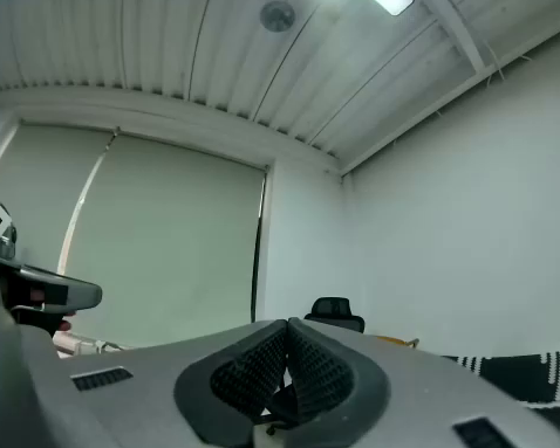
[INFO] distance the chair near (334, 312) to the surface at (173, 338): 4.9 feet
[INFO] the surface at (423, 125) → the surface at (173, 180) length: 9.3 feet
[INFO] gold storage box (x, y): gold storage box not visible
